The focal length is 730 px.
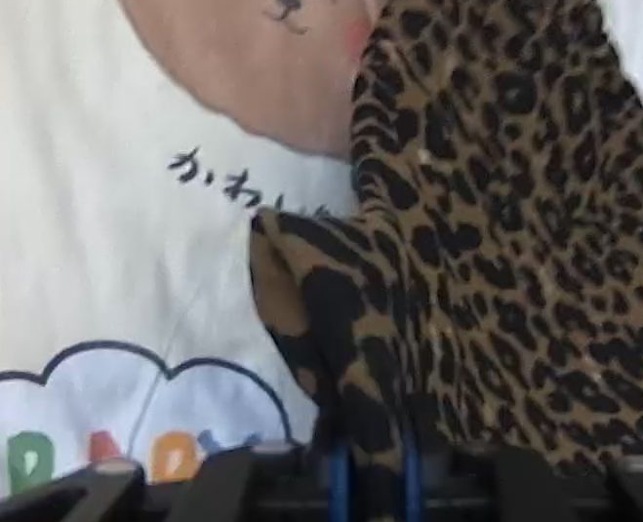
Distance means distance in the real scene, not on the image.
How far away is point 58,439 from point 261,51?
8.14 inches

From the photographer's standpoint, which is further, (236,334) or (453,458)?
(236,334)

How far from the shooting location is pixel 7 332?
27.4cm

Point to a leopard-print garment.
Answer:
(532, 240)

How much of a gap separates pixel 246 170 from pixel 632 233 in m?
0.232

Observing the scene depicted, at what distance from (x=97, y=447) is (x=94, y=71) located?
0.163 m

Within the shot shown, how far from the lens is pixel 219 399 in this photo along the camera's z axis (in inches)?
12.42

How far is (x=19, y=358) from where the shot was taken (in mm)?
276

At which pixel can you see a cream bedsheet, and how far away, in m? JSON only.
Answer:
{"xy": [5, 103], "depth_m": 0.285}

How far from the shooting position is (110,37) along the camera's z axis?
0.313 m

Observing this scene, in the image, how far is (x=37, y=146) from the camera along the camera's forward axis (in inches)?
11.48

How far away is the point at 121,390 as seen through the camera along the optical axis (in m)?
0.297

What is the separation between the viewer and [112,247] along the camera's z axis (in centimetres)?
30.6

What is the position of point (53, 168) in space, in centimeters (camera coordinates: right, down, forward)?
(-11.5, -3.9, 29.5)

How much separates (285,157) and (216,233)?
0.051m

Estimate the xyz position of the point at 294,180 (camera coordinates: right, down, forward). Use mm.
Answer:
(-13, -39, 347)

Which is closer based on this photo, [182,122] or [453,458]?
[453,458]

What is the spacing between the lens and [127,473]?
0.306 feet
